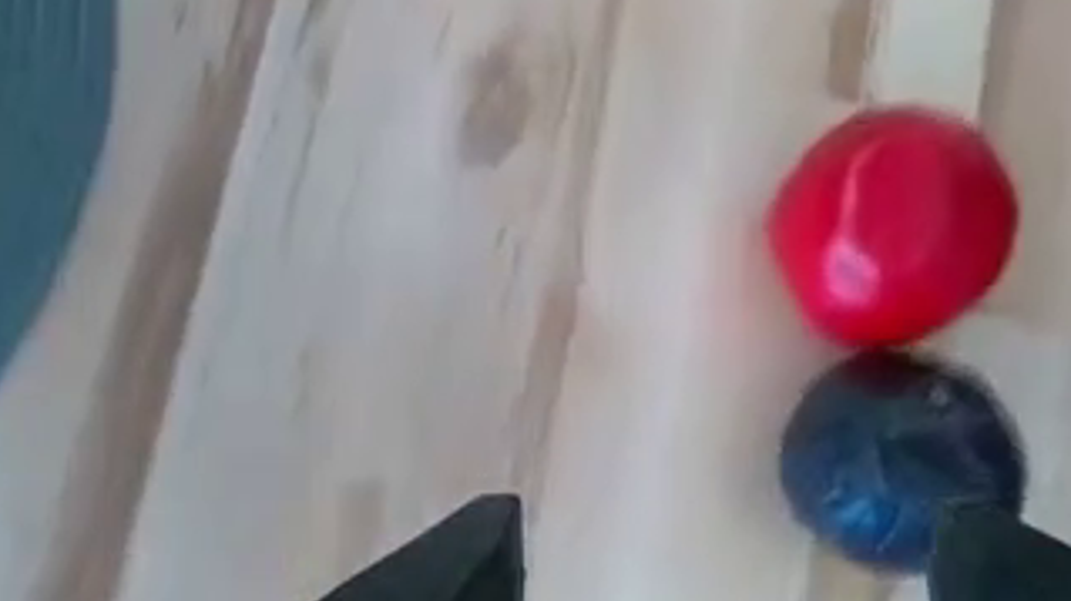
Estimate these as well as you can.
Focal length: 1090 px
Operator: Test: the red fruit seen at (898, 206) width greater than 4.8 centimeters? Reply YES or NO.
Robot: YES
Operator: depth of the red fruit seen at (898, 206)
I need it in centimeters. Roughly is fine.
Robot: Somewhere near 28 centimeters.
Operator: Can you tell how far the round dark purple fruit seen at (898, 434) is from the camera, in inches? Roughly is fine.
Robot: Approximately 11 inches.
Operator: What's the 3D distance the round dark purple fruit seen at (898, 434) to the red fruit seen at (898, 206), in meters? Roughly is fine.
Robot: Roughly 0.06 meters in a straight line.
